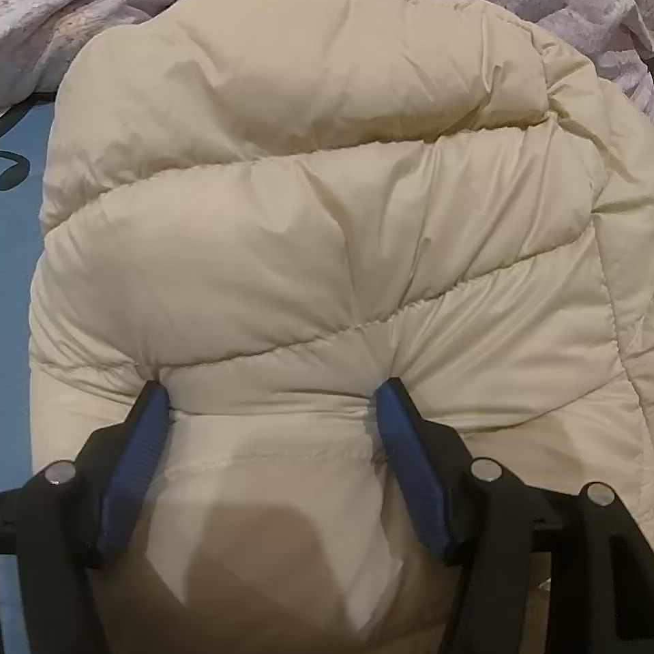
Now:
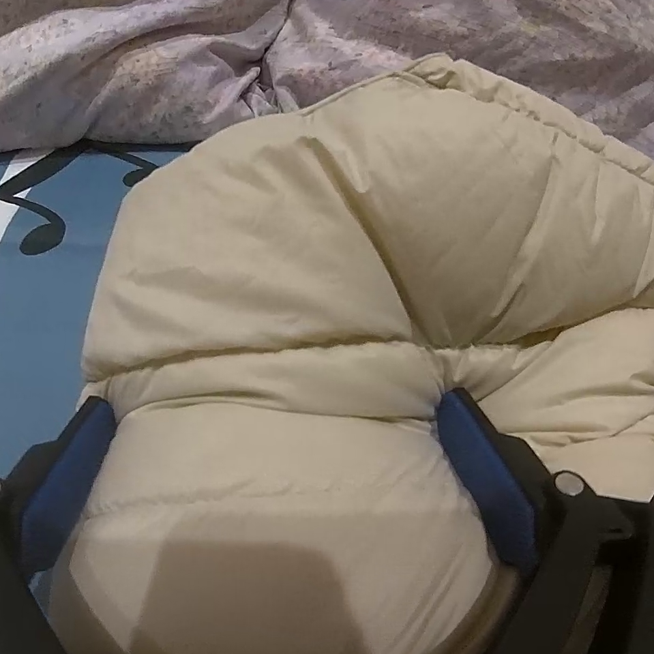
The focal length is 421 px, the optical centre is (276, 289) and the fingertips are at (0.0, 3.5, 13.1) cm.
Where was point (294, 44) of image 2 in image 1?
out of view
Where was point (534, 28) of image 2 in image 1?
out of view
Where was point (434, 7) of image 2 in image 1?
out of view
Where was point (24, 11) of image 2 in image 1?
out of view
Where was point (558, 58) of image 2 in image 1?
out of view
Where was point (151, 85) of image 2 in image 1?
[83, 41]
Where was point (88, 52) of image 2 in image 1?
[28, 24]
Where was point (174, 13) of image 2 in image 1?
out of view
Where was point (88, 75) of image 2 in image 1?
[31, 42]
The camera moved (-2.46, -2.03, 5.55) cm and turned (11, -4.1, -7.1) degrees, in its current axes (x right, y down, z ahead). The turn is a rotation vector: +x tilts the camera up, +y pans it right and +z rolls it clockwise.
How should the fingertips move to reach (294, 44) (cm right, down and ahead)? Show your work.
In image 1: out of view, so can't triangulate
Depth ≈ 23.9 cm
Right of the camera ≈ 1.2 cm
Down from the camera ≈ -15.8 cm
From the fingertips = (right, down, depth) − fingertips = (1.2, -15.8, 23.9) − (0.0, 3.5, 13.1) = (1.2, -19.3, 10.8) cm
Between the fingers? no
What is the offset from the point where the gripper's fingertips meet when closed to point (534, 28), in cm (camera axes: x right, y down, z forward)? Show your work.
In image 1: out of view, so can't triangulate
Depth ≈ 19.1 cm
Right of the camera ≈ 16.5 cm
Down from the camera ≈ -16.6 cm
From the fingertips = (right, down, depth) − fingertips = (16.5, -16.6, 19.1) − (0.0, 3.5, 13.1) = (16.5, -20.1, 6.0) cm
Between the fingers? no
